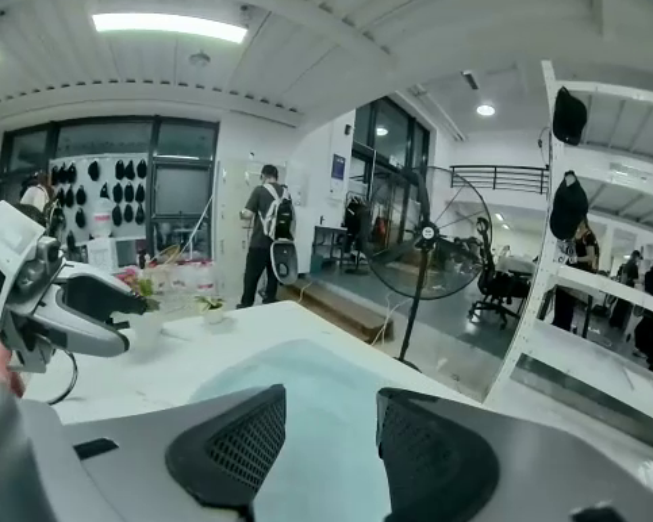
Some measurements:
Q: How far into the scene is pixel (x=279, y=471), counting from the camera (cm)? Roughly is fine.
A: 15
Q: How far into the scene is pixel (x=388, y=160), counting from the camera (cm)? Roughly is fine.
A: 486
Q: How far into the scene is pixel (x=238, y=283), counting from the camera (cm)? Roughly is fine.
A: 267
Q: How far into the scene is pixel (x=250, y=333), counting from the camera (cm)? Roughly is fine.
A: 45
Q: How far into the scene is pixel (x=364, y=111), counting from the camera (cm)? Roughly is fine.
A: 426
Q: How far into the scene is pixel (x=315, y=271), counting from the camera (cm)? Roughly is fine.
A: 332
